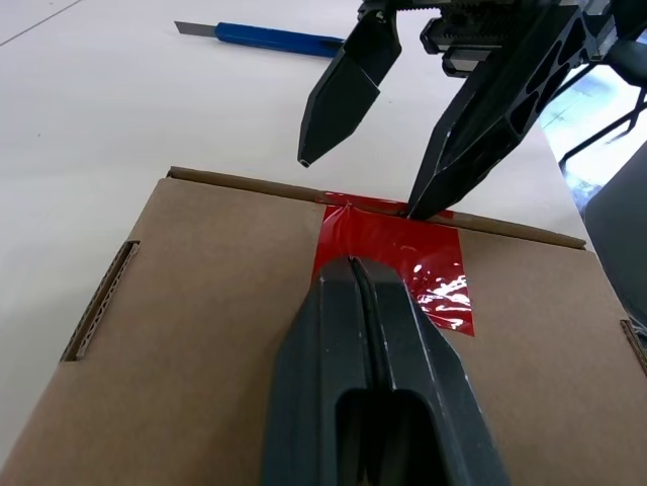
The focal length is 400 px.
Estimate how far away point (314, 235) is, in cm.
11.8
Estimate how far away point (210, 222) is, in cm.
11.6
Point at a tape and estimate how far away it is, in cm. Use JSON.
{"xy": [405, 254], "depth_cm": 11.7}
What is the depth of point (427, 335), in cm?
6.6
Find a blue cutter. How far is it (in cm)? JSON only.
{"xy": [272, 38], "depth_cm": 33.9}
